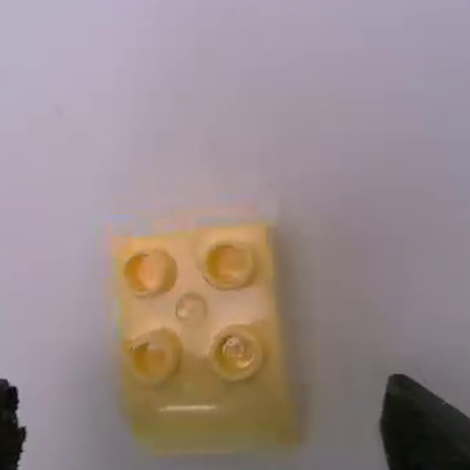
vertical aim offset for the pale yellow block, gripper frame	Up by 0.4 inches
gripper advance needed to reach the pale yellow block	0.3 inches
